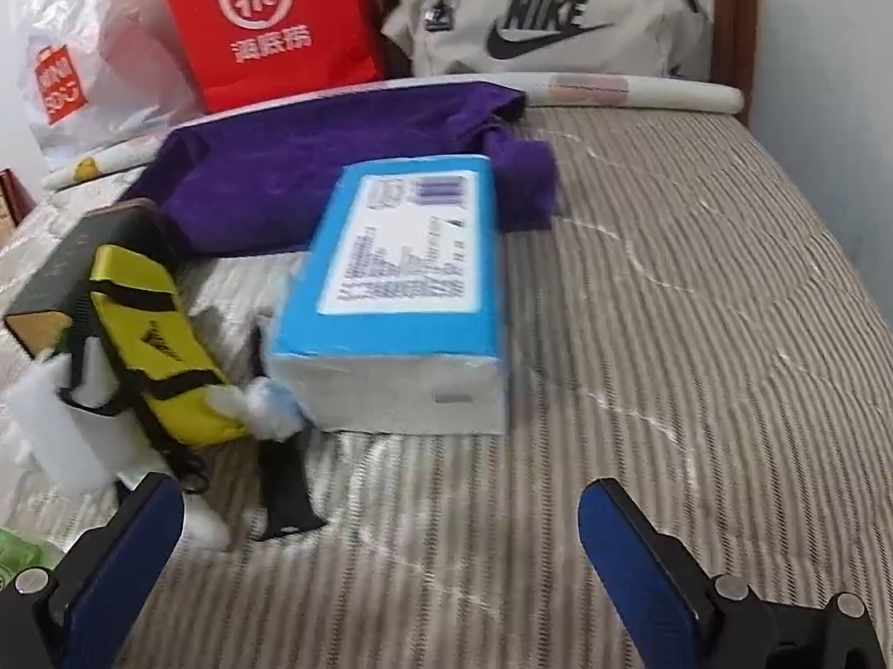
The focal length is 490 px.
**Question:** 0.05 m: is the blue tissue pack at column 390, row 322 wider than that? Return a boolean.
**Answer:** True

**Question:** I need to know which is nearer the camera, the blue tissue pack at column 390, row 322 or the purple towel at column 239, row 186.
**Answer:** The blue tissue pack.

